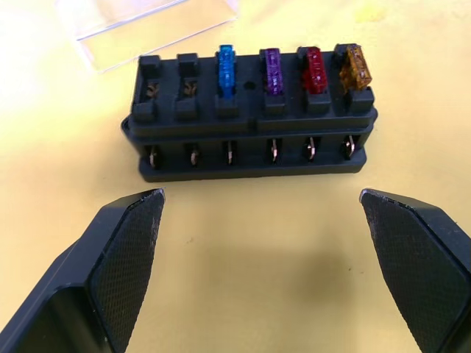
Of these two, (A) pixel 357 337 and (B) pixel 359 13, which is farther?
(B) pixel 359 13

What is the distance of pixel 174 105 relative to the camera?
105 millimetres

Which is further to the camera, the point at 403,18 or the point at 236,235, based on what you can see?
the point at 403,18

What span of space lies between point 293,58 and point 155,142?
0.07 m

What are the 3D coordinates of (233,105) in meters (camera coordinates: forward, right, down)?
(0.104, 0.000, -0.024)

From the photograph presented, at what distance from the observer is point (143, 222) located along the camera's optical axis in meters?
0.08

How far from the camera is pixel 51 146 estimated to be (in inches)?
5.33

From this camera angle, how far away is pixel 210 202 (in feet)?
0.40

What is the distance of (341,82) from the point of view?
0.374 ft

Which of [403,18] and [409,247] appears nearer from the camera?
[409,247]

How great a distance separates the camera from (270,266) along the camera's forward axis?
10.8 centimetres

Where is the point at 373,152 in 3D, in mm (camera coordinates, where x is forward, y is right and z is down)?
(130, 63, -9)

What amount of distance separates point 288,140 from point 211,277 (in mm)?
59

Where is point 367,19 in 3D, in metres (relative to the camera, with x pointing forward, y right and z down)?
(0.173, 0.080, -0.093)

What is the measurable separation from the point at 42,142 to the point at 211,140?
0.09 meters

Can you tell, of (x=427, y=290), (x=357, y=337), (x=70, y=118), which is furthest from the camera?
(x=70, y=118)

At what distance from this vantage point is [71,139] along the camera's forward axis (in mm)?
137

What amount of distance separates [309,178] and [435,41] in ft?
0.39

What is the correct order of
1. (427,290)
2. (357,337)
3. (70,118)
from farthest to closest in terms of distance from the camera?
(70,118) > (357,337) > (427,290)

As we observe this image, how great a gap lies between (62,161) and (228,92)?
8.4 centimetres

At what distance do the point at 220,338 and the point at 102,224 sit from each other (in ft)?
0.19

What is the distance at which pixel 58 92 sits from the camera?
0.15 metres

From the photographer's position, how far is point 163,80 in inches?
4.60
